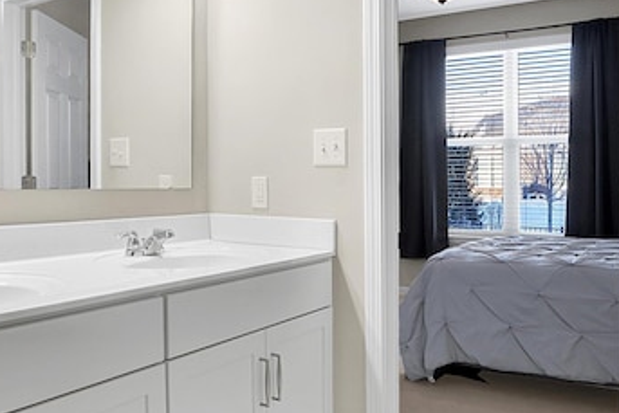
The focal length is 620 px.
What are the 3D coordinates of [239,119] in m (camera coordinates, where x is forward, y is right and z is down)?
(2.21, -0.25, -0.31)

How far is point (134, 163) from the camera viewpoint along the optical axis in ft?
6.81

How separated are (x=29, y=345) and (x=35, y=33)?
40.4 inches

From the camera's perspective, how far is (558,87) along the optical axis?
5065mm

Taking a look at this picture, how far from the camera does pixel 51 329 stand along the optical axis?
45.1 inches

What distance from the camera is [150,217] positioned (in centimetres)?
211

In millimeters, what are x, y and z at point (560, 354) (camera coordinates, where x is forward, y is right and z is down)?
(3010, 1188, 700)

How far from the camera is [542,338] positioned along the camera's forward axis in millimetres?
3063

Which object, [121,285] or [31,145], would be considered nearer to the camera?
[121,285]

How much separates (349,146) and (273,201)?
1.15ft

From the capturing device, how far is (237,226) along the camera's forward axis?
2229 mm

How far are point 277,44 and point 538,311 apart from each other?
1900 mm

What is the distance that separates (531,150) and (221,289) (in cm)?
427

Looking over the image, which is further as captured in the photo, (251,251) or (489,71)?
(489,71)

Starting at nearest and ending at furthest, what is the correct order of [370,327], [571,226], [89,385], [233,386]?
1. [89,385]
2. [233,386]
3. [370,327]
4. [571,226]

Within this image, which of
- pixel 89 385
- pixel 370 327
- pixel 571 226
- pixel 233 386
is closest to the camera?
pixel 89 385

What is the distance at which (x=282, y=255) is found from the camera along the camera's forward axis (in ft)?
6.16

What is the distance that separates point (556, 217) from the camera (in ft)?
16.8

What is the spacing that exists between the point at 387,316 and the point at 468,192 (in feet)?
12.2

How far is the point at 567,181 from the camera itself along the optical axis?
16.3 ft

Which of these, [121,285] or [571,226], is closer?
[121,285]

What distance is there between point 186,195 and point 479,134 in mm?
3714

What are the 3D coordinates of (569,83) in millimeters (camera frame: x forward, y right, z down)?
(4949, 2051, -974)
